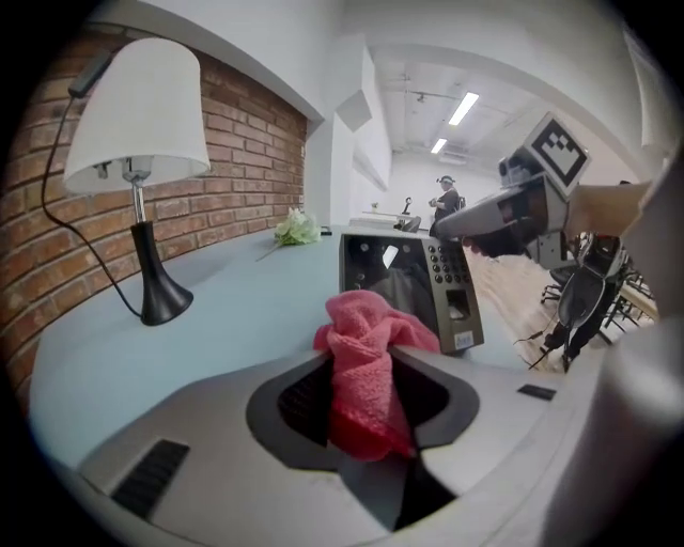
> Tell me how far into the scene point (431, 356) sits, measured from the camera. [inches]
about 3.2 in
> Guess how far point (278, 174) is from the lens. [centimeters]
about 72.3 cm
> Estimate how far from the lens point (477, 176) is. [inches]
about 144.7 in
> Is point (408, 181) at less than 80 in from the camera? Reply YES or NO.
NO
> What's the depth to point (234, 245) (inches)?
about 18.4 in
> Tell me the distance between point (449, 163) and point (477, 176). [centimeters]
about 95.3 cm
